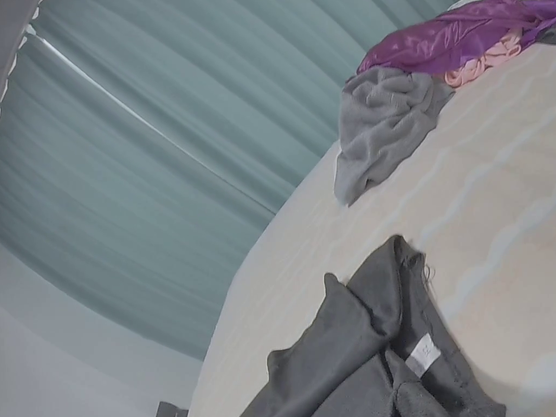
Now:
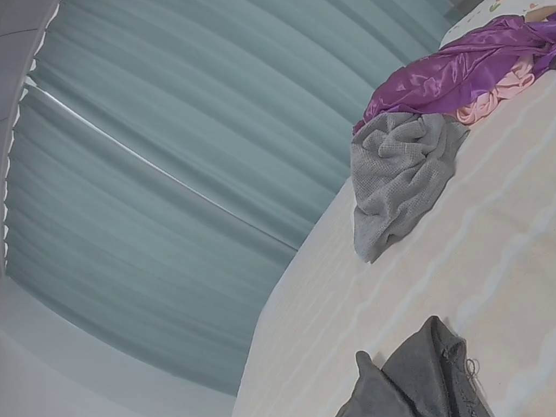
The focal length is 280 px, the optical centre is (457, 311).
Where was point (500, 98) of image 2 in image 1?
[488, 66]
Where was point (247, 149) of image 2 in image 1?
[238, 107]
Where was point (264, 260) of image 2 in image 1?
[244, 223]
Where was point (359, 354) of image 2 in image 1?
[327, 275]
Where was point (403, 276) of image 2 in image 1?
[377, 211]
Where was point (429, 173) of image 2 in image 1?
[411, 122]
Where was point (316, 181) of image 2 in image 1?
[304, 145]
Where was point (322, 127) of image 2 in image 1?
[315, 91]
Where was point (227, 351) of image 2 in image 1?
[201, 313]
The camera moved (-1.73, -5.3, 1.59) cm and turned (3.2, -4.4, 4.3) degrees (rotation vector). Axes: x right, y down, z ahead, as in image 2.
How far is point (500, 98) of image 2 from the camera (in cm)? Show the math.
In image 1: (488, 66)
Lens distortion: too large to triangulate
Depth ≈ 35.9 cm
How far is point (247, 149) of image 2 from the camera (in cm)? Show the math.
In image 1: (238, 107)
Lens distortion: too large to triangulate
Depth ≈ 112.3 cm
